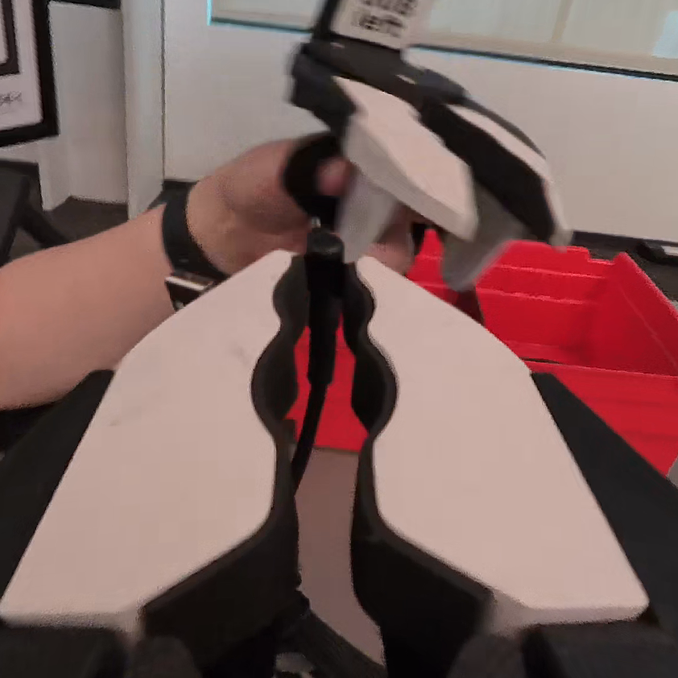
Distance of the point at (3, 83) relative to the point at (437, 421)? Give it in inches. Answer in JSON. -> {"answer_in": 36.5}
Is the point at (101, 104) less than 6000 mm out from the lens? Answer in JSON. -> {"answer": true}
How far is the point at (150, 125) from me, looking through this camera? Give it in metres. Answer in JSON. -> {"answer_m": 2.674}
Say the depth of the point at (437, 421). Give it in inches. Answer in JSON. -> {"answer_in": 3.5}
